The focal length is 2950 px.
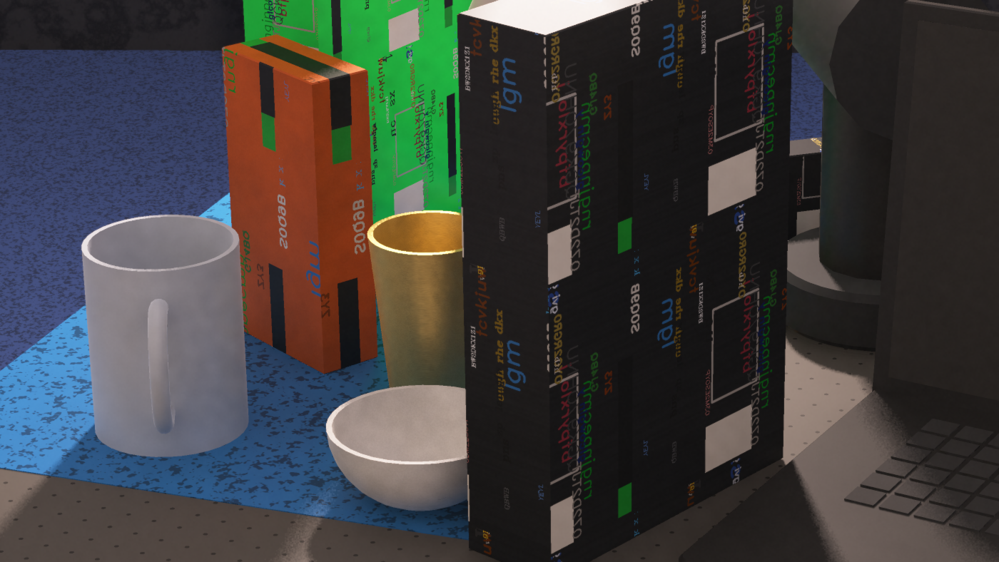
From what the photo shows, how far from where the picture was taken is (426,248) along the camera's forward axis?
1.640m

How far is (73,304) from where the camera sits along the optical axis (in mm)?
3675

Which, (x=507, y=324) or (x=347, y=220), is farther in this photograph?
(x=347, y=220)

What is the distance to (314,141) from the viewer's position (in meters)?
1.624

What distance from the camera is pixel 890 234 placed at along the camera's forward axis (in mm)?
1593

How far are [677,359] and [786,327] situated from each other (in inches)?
10.67

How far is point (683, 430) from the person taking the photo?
1.491 meters

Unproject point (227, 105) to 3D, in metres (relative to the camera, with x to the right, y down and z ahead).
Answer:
(-0.155, -0.101, 1.687)

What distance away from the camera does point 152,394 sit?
1527mm

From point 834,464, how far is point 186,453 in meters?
0.345

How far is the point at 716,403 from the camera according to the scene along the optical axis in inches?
59.34

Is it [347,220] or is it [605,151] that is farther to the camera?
[347,220]

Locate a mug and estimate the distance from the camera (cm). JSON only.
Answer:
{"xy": [165, 334], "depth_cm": 152.4}

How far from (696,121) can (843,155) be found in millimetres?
272

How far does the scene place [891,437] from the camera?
1560 millimetres

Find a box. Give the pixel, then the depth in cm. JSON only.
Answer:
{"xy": [302, 200], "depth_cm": 164.9}

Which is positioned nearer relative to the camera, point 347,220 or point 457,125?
point 347,220

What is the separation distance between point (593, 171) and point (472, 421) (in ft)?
0.480

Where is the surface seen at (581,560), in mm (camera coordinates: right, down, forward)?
(41, 138, 1454)
